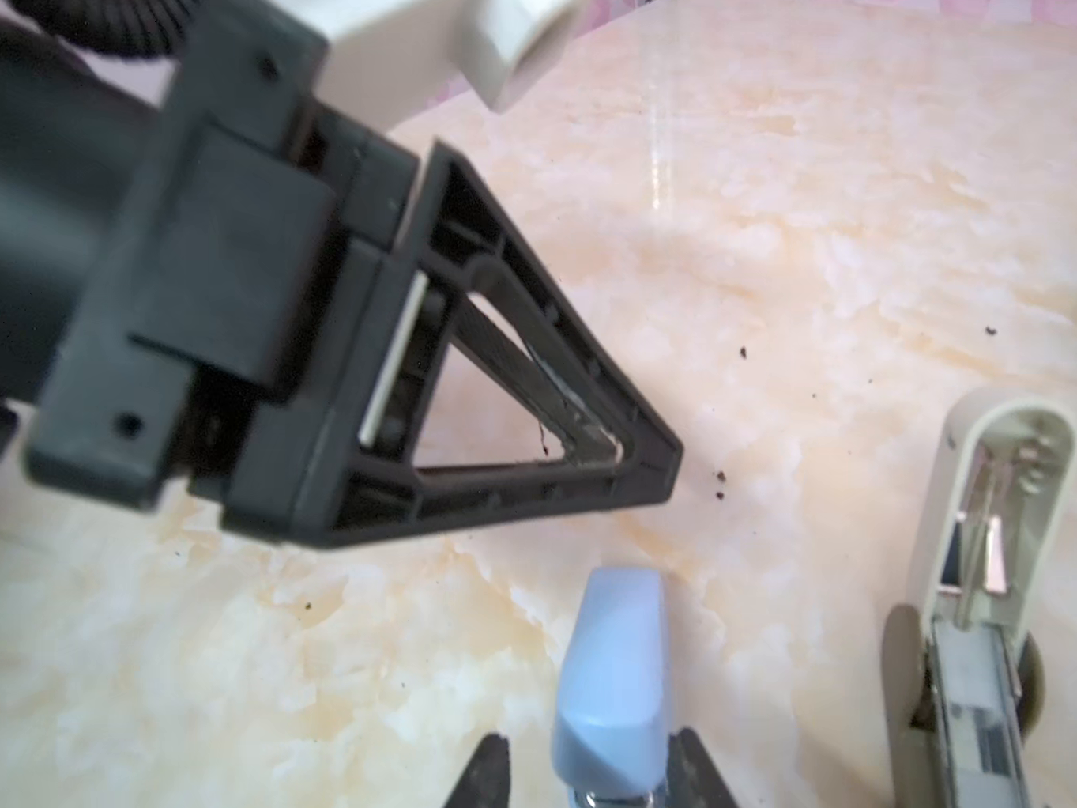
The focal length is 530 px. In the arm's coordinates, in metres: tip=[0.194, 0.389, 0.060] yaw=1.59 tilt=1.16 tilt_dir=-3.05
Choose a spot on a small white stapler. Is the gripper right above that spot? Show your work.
Small white stapler: pixel (965, 681)
Spot straight below the gripper: (578, 759)
Gap right in the picture ≈ 0.087 m
Gap up in the picture ≈ 0.019 m
Picture right, in the arm's axes = (cos(yaw), sin(yaw)) = (cos(1.59), sin(1.59)) = (-0.019, 1.000)
Picture up, in the arm's axes = (-sin(yaw), cos(yaw)) = (-1.000, -0.019)
Move = gap right × picture right + gap up × picture up = 0.087 × (-0.019, 1.000) + 0.019 × (-1.000, -0.019) = (-0.021, 0.087) m
New position = tip + move = (0.194, 0.389) + (-0.021, 0.087) = (0.173, 0.476) m
Length of the move = √((-0.021)² + 0.087²) = 0.089 m
Lined up (within 0.02 m)? 0.089 ≥ 0.02, so no
